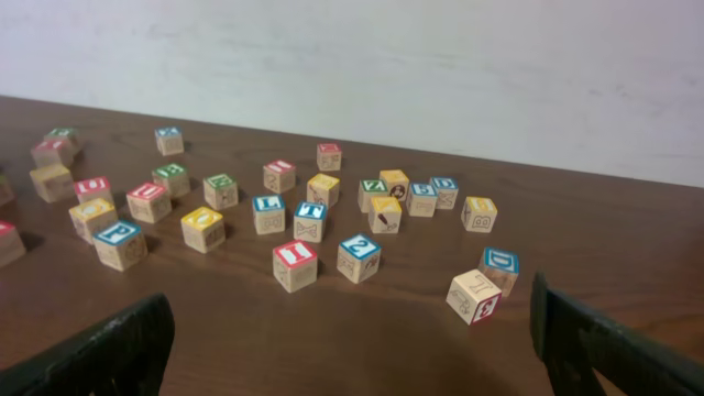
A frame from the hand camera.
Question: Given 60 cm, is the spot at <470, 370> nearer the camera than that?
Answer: yep

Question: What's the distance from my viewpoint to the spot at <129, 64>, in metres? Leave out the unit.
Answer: 0.609

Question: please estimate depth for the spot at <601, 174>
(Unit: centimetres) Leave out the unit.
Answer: 60.1

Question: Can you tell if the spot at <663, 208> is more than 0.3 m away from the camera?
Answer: yep

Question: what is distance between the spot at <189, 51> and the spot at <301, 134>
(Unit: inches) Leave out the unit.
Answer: 8.9

